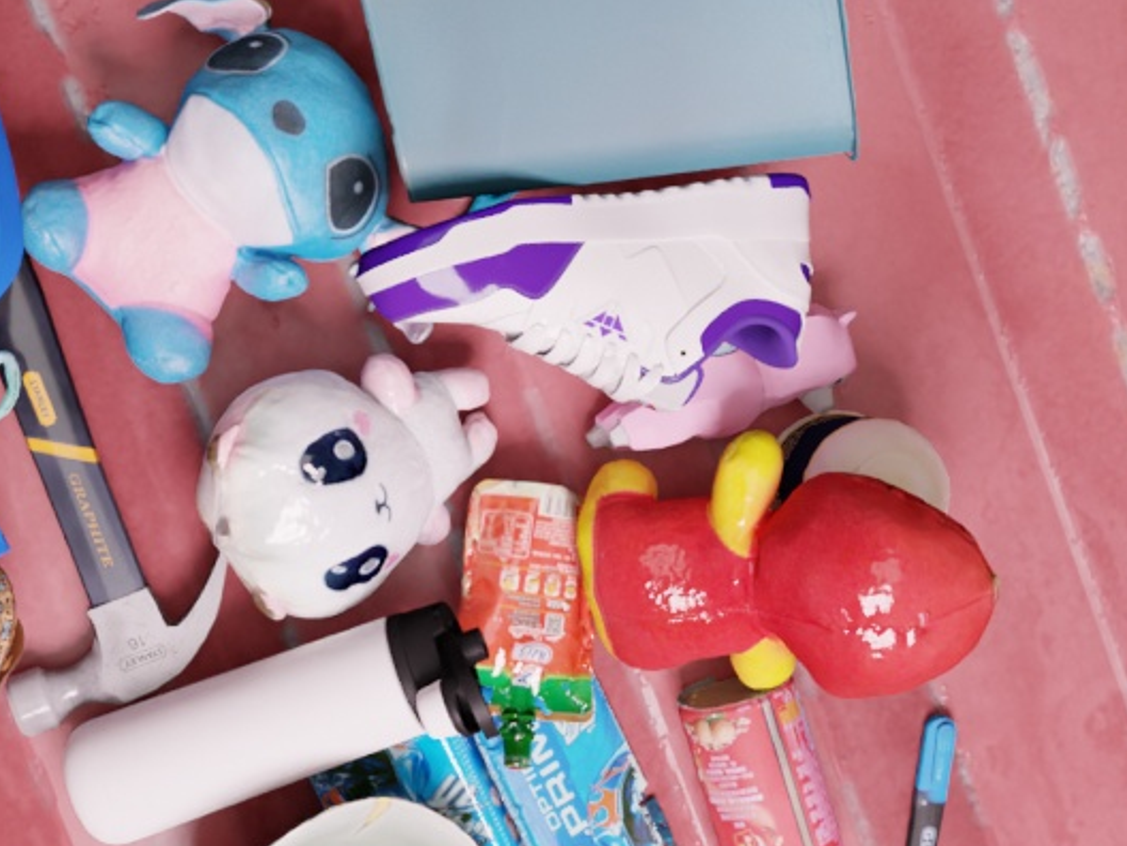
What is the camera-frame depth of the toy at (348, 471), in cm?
104.5
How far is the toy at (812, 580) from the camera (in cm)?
101.0
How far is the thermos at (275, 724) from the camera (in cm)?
101.8
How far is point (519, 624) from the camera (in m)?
1.041
